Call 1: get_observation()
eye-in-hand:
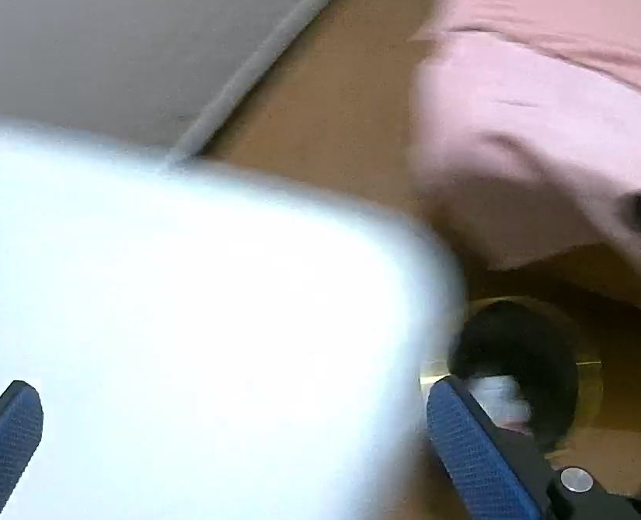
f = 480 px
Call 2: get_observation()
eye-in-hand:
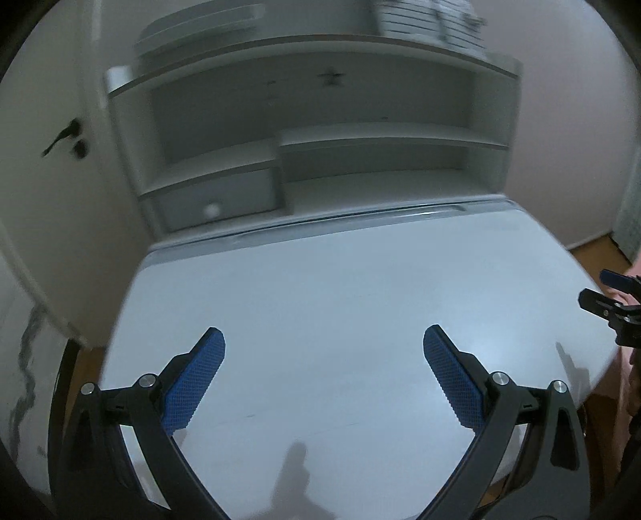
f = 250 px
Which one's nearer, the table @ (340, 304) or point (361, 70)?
the table @ (340, 304)

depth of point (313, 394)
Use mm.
202 millimetres

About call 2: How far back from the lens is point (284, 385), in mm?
209 millimetres

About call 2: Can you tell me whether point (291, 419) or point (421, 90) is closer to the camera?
point (291, 419)

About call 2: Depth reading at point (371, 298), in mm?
279 millimetres

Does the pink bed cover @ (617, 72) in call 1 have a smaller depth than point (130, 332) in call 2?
no

